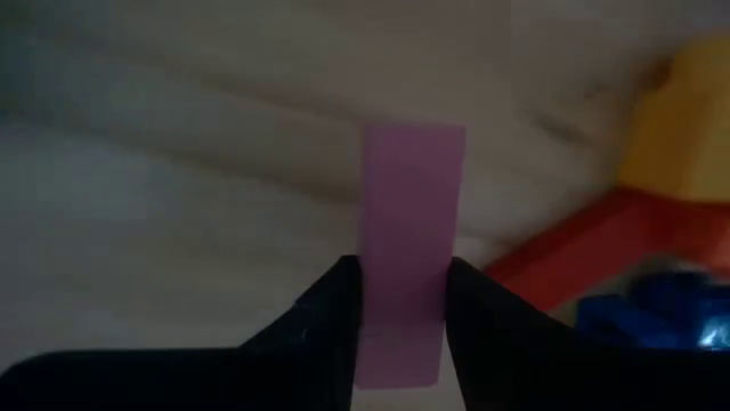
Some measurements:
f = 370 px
Prompt: Distance from camera to the spot at (x=100, y=288): does it exceed 60 millimeters?
Response: Yes.

Prompt: Nearer to camera: the spot at (x=688, y=19), or the spot at (x=331, y=273)?
Response: spot at (x=331, y=273)

Prompt: Looking at this photo, what's the depth of the pink block at pixel (x=408, y=247), in millimeters?
Response: 95

Prompt: In terms of depth, which comes first from the camera: the spot at (x=154, y=317) or the spot at (x=430, y=145)?
Response: spot at (x=430, y=145)

Prompt: Please compute the straight-line distance between the spot at (x=607, y=209) and the pink block at pixel (x=408, y=247). In millimeters, please.
Response: 105

Prompt: Camera distance of the spot at (x=607, y=209), in millimeters?
Response: 151

Prompt: Quick check: how far is the spot at (x=168, y=303) from the spot at (x=154, y=317), in millimeters?
Response: 8

